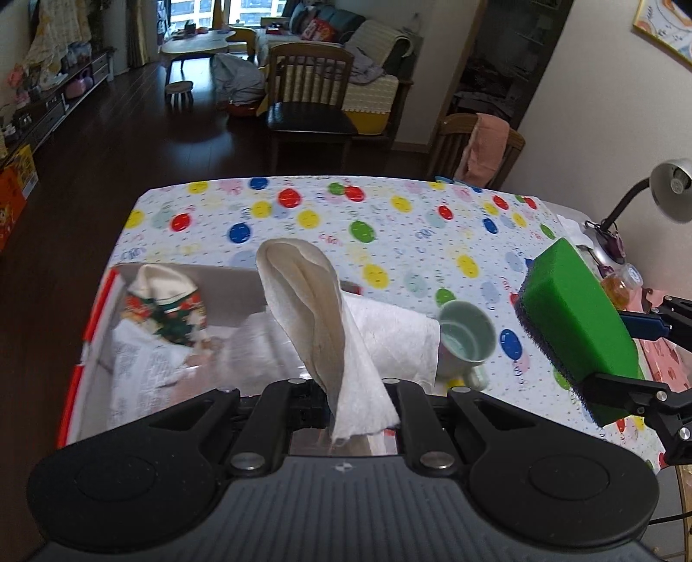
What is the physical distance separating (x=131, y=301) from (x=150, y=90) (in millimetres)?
3414

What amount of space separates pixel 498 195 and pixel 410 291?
430mm

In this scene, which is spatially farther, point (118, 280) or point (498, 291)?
point (498, 291)

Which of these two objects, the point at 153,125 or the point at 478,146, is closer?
the point at 478,146

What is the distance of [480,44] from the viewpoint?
295.3 centimetres

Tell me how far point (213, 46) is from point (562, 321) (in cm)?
322.8

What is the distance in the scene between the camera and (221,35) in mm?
2432

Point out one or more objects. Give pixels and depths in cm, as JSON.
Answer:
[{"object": "tipped pale green mug", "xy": [465, 341], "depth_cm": 40.6}, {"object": "table", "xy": [389, 225], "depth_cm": 55.5}, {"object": "open box", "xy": [99, 303], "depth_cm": 25.8}]

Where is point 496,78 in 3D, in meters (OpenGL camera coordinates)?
(1.641, 2.261, -2.649)

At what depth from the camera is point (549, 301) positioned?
0.145 meters

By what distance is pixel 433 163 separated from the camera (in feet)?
3.518

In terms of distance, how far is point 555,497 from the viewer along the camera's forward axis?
0.126 feet

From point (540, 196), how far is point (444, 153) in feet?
1.360

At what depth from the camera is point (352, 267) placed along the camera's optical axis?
48.3 cm

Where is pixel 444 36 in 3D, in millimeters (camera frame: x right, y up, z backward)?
(629, 1570, -1486)

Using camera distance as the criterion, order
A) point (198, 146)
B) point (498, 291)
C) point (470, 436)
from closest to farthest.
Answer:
point (470, 436), point (498, 291), point (198, 146)

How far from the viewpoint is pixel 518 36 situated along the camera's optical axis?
2246mm

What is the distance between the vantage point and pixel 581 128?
79.1cm
